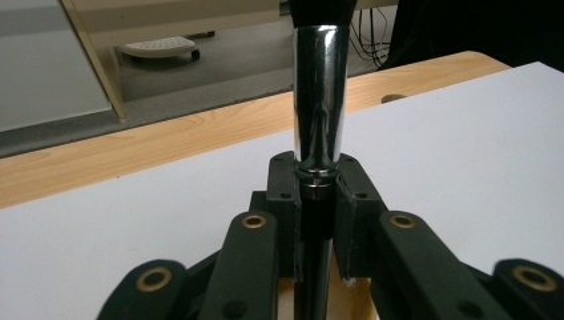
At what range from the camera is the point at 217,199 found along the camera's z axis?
248mm

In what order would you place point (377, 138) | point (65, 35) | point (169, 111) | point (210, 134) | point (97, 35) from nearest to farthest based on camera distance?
point (377, 138), point (210, 134), point (65, 35), point (97, 35), point (169, 111)

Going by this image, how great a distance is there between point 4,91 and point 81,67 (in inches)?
10.26

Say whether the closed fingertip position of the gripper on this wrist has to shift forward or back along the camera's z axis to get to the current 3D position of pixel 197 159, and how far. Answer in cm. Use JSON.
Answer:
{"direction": "forward", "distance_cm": 16.7}

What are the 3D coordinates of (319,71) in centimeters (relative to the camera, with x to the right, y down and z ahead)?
(1.0, -2.5, 8.0)

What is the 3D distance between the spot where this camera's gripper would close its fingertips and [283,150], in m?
0.179

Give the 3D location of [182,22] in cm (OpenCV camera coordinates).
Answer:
(-40.9, -56.4, 117.7)

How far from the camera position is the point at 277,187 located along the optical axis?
0.085m

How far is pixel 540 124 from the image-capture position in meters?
0.331

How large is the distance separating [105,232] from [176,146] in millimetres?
123

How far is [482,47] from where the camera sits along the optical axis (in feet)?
3.929

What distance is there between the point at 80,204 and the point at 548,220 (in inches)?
15.38

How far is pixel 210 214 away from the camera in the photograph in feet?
0.776

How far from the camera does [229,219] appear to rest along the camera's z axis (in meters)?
0.233

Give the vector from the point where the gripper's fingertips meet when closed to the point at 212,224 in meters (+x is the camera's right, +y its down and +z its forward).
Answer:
(-0.066, 0.044, 0.116)

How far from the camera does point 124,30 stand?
1.108 m

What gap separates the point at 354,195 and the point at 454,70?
482 mm

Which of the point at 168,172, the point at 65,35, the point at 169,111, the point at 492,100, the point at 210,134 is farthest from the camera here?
the point at 169,111

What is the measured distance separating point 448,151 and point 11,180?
0.437 m

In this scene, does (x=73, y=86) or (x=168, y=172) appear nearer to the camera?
(x=168, y=172)

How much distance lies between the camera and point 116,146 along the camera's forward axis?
1.047 ft

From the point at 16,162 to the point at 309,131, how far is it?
35.4 cm

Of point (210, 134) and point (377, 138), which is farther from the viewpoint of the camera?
point (210, 134)

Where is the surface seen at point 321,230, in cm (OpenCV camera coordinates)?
(1.2, 2.2, 9.3)

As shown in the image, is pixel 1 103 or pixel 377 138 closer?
pixel 377 138

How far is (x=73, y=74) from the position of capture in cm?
109.0

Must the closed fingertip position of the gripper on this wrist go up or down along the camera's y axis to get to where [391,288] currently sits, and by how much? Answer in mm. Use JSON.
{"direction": "down", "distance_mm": 22}
